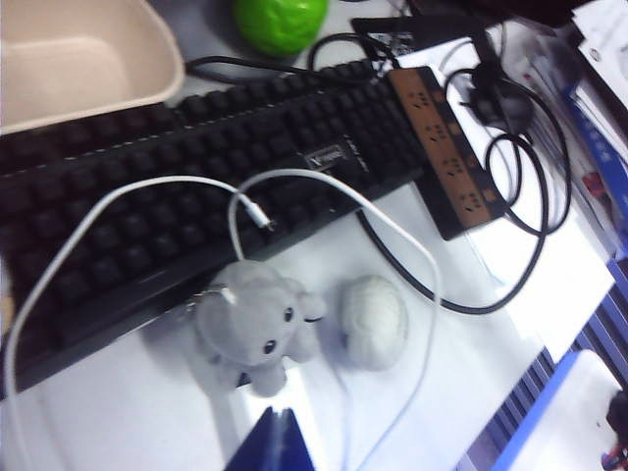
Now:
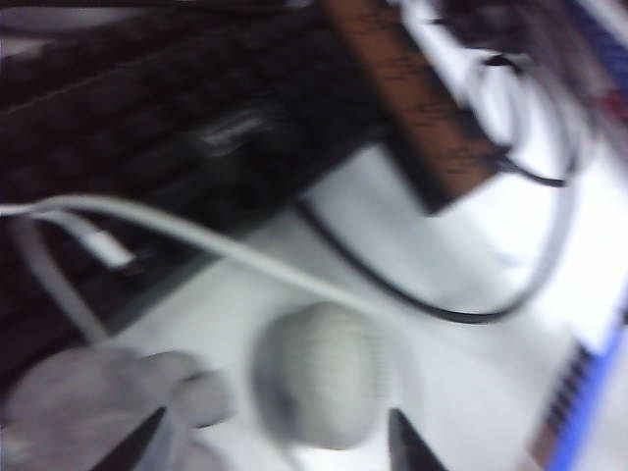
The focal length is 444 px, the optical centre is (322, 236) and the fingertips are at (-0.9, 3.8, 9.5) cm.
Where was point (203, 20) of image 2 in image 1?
[319, 83]
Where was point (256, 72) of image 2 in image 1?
[348, 121]
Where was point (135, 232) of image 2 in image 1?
[271, 208]
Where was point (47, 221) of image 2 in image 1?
[229, 191]
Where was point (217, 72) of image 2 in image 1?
[324, 118]
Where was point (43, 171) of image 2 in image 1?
[228, 162]
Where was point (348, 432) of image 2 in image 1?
[387, 354]
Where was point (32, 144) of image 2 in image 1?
[223, 144]
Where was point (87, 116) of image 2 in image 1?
[251, 132]
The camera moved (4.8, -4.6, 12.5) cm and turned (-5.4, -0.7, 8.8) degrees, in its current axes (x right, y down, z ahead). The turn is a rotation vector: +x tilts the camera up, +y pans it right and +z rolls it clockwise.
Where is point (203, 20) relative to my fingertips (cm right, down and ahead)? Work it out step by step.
Same point in image 1: (319, 83)
Lens distortion: small
Without the rotation = (319, 83) rotated by (5.4, 0.7, -8.8) degrees = (297, 37)
Parallax in x = 297 - 203 = 94 px
Pixels from centre = 297 - 322 = -25 px
Depth = (focal length × move right - pixels from centre × move ahead) / parallax = (444 × 4.8 - (-25) × 12.5) / 94 = (2131.2 - (-312.5)) / 94 = 2443.7 / 94 = 26.0 cm
Right of the camera = (x - centre x) × depth / focal length = (203 - 322) × 26.0 / 444 = -7.0 cm
Down from the camera = (y - centre y) × depth / focal length = (20 - 236) × 26.0 / 444 = -12.6 cm
Offset = (right, down, depth) - fingertips = (-7.0, -12.6, 26.0) - (-0.9, 3.8, 9.5) = (-6.1, -16.4, 16.5) cm
Would closing now pinch that exact spot? no
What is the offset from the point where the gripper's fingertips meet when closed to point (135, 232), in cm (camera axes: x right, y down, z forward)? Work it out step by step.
Same point in image 1: (271, 208)
Lens distortion: small
Without the rotation = (271, 208) rotated by (5.4, 0.7, -8.8) degrees = (269, 174)
Parallax in x = 269 - 135 = 134 px
Pixels from centre = 269 - 322 = -53 px
Depth = (focal length × move right - pixels from centre × move ahead) / parallax = (444 × 4.8 - (-53) × 12.5) / 134 = (2131.2 - (-662.5)) / 134 = 2793.7 / 134 = 20.8 cm
Right of the camera = (x - centre x) × depth / focal length = (135 - 322) × 20.8 / 444 = -8.8 cm
Down from the camera = (y - centre y) × depth / focal length = (232 - 236) × 20.8 / 444 = -0.2 cm
Offset = (right, down, depth) - fingertips = (-8.8, -0.2, 20.8) - (-0.9, 3.8, 9.5) = (-7.9, -4.0, 11.3) cm
Would closing now pinch that exact spot? no
